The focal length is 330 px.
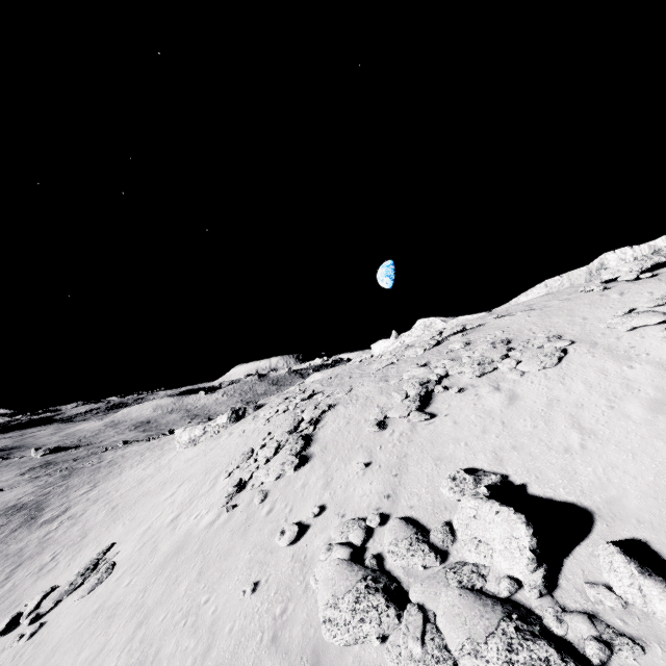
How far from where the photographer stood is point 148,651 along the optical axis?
10.7 m

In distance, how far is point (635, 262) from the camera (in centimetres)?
1919

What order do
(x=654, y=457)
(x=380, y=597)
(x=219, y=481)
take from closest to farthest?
(x=380, y=597)
(x=654, y=457)
(x=219, y=481)

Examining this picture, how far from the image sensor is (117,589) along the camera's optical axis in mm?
15109

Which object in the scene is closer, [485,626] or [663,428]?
[485,626]

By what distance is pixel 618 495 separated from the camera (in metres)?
8.76

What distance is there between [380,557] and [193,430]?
33.1 m

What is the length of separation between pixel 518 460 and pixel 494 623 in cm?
530

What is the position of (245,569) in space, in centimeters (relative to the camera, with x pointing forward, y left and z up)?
(1203, 318, -855)

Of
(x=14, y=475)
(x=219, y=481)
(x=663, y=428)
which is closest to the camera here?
(x=663, y=428)

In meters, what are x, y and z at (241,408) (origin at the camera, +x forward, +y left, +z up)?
(37.88, 10.36, -8.58)

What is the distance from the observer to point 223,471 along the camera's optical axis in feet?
72.3

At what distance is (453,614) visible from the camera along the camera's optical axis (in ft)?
24.6

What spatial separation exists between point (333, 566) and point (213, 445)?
2455cm

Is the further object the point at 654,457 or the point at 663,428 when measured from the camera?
the point at 663,428

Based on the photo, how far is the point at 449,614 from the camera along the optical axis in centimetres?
756

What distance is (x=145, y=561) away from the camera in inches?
640

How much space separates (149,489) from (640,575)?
31.5 meters

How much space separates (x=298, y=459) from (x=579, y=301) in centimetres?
1821

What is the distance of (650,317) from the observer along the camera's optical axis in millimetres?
14039

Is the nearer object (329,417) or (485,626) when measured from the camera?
(485,626)

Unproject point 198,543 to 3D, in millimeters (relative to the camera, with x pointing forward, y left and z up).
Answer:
(15188, 6146, -9611)

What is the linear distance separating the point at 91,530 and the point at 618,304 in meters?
37.1
